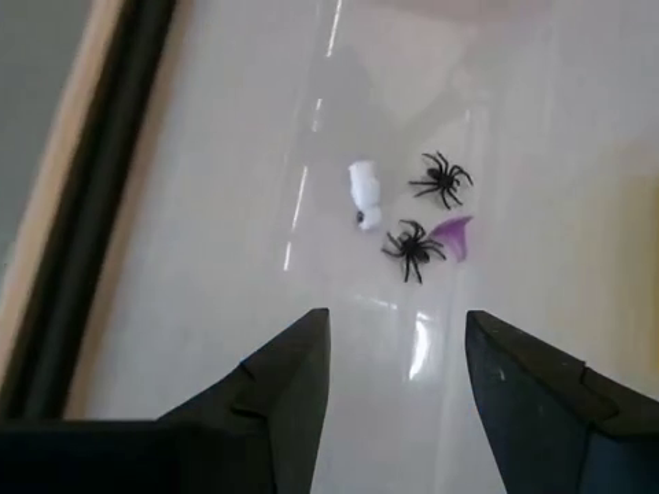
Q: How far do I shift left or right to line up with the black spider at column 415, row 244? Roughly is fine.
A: Compared with the fingertips, the black spider at column 415, row 244 sits off to the side by 2 centimeters right.
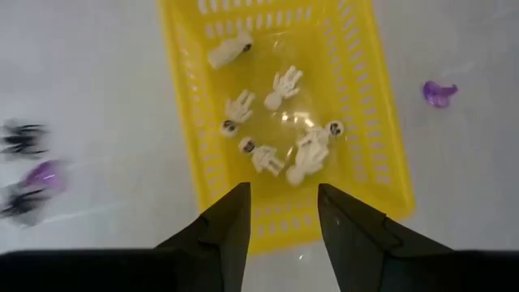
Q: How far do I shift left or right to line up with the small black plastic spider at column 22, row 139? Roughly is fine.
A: Compared with the fingertips, the small black plastic spider at column 22, row 139 sits off to the side by 18 centimeters left.
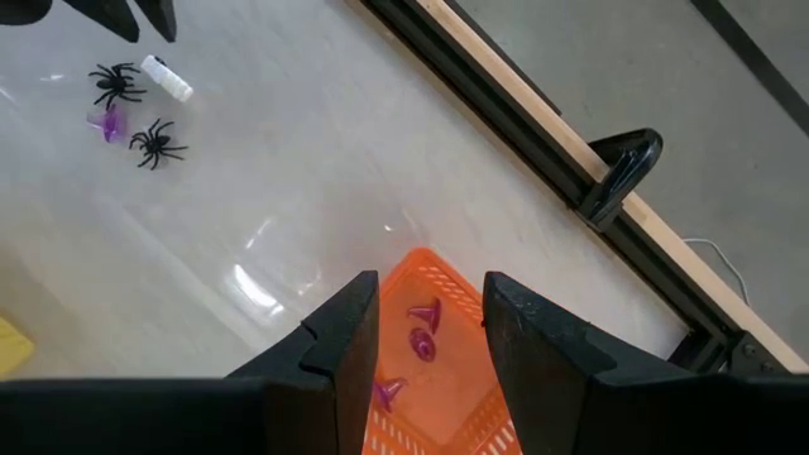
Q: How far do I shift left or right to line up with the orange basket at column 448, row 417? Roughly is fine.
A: Compared with the fingertips, the orange basket at column 448, row 417 sits off to the side by 2 centimeters right.
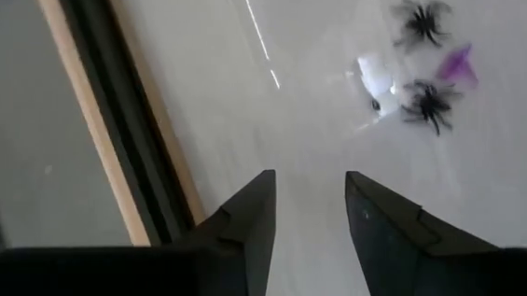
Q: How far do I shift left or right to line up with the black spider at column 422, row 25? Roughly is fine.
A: Compared with the fingertips, the black spider at column 422, row 25 sits off to the side by 7 centimeters right.
